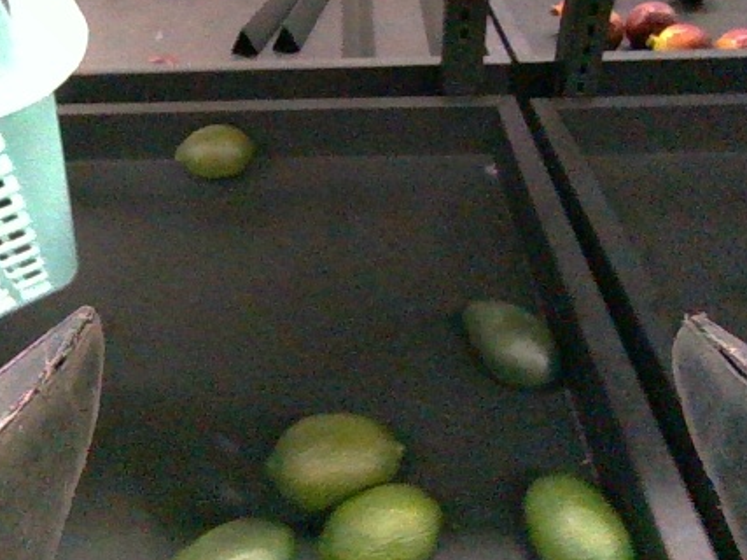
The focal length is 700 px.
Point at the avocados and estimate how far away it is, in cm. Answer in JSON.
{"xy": [333, 459], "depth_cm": 49.4}
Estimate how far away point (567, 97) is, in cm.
89.7
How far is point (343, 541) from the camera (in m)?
0.45
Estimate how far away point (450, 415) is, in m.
0.57
